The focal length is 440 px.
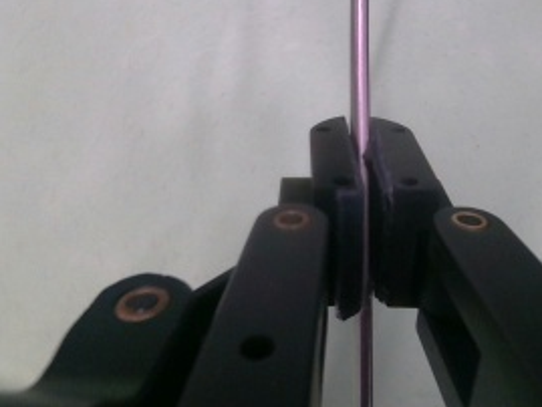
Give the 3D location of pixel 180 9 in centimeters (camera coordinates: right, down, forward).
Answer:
(-3.1, -6.7, 15.3)

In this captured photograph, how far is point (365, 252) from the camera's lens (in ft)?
0.281

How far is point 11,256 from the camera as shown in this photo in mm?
149

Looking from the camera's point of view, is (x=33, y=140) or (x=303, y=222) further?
(x=33, y=140)

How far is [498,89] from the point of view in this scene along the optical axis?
0.482ft

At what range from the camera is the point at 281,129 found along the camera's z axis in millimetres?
149

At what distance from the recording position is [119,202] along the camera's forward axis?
149 mm

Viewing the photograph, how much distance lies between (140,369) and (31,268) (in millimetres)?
111

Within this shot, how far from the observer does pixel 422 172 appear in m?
0.084

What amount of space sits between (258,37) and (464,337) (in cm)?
11.9

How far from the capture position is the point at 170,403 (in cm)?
5.8

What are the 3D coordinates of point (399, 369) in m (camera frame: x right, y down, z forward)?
(0.043, 0.055, 0.140)

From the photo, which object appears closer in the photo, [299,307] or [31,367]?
[299,307]

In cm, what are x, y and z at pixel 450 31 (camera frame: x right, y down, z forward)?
(6.5, -6.2, 14.9)

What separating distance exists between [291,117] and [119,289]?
0.095 meters

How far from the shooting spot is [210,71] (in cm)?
15.1

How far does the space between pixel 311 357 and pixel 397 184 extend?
41mm

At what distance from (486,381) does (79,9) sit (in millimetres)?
163

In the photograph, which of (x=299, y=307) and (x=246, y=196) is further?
(x=246, y=196)

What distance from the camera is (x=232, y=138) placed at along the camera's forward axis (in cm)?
14.9

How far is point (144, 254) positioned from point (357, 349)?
7.6 centimetres
